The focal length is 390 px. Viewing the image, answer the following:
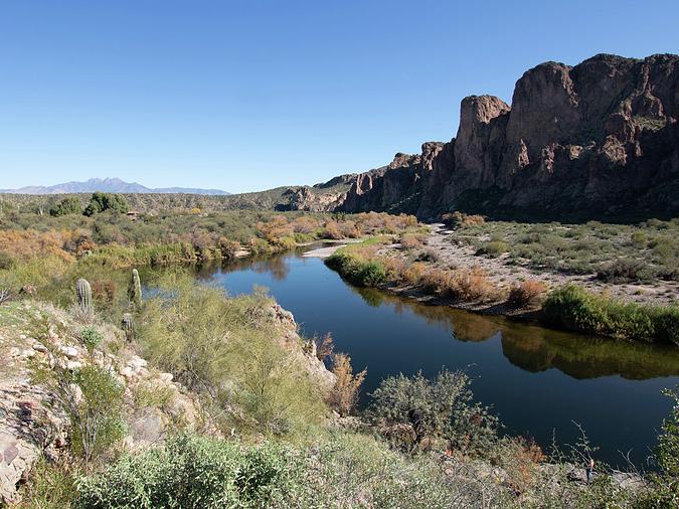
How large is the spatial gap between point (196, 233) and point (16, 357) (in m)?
43.3

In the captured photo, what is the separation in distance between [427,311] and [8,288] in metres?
21.1

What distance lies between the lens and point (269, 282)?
34.1 metres

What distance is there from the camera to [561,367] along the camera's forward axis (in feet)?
55.1

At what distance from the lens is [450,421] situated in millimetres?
11064

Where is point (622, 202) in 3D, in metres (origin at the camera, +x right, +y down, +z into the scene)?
(39.89, -7.34, 59.01)

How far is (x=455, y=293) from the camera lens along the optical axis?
1021 inches

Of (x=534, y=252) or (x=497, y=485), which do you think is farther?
(x=534, y=252)

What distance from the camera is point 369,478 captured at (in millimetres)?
4561

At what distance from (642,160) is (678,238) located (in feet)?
111

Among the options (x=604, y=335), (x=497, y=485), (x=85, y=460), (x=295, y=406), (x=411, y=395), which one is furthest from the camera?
(x=604, y=335)

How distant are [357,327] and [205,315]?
11359mm

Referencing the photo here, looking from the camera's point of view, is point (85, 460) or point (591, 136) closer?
point (85, 460)

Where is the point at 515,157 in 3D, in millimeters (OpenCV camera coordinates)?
(34271, -19096, 79853)

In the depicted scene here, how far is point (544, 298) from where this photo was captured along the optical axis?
22924 mm

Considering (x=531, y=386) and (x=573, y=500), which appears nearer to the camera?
(x=573, y=500)

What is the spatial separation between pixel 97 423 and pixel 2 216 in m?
47.0

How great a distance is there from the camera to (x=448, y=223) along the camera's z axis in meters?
72.7

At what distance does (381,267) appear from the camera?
108ft

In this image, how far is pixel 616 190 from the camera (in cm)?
6110

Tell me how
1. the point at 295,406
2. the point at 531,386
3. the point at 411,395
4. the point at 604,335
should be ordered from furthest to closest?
the point at 604,335, the point at 531,386, the point at 411,395, the point at 295,406

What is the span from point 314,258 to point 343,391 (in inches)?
1390

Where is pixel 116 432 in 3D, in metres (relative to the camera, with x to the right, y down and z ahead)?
(-2.84, 2.26, 4.68)
